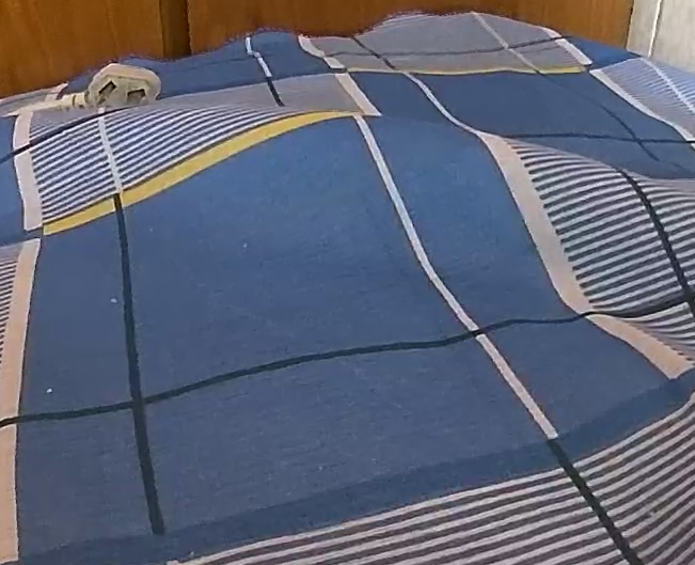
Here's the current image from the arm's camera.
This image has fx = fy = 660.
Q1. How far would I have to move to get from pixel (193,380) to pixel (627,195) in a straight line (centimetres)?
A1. 15.0 cm.

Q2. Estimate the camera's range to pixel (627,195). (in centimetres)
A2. 20.7 cm.

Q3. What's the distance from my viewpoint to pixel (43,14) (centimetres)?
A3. 39.7 cm.

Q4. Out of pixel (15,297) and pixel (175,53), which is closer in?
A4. Pixel (15,297).

